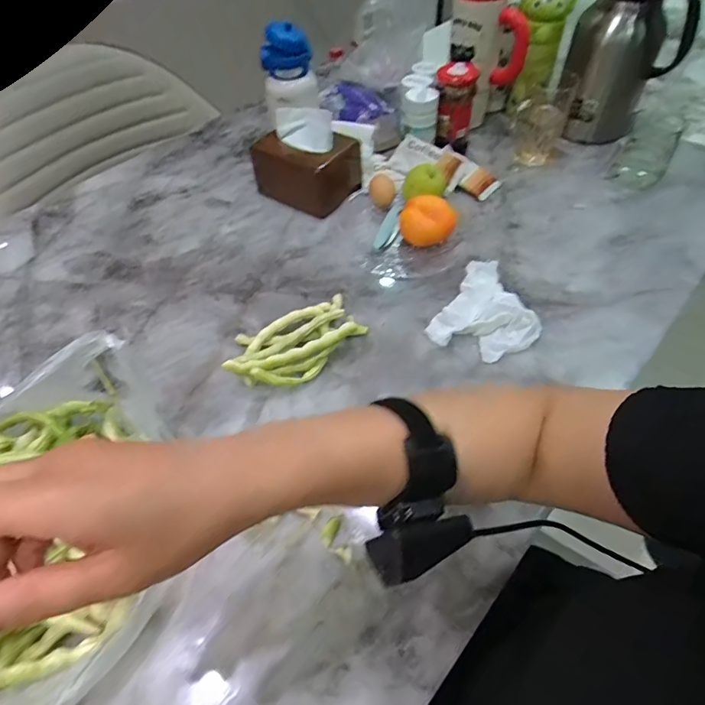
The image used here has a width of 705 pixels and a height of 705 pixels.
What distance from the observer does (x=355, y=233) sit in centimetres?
68.9

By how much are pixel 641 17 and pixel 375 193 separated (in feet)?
1.408

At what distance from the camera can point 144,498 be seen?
0.683 feet

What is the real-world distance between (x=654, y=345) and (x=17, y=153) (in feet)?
3.375

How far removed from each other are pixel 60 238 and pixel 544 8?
84.1 cm

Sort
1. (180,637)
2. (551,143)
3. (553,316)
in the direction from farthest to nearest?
(551,143) > (553,316) > (180,637)

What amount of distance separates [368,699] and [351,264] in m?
0.494

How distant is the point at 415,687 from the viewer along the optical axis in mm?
357

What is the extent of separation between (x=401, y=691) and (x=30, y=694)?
10.72 inches

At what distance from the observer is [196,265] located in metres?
0.672

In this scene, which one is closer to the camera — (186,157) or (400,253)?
(400,253)

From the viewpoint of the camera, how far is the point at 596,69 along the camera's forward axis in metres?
0.743

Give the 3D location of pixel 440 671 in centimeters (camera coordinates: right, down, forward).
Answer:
(6.9, 25.1, 36.5)

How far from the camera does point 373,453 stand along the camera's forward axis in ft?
0.861

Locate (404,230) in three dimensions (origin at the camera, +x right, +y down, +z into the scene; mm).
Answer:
(75, -174, 665)

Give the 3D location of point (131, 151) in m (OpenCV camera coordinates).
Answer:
(-0.436, -0.397, 0.916)

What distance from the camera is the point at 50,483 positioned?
0.646 feet

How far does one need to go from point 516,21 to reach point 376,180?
1.042ft

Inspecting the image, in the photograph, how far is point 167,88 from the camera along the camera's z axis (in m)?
0.918

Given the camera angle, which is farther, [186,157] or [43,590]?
[186,157]

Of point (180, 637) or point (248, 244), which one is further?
point (248, 244)

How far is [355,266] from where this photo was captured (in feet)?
2.147

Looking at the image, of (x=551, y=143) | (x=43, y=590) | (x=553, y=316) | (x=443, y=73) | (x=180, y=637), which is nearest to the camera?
(x=43, y=590)
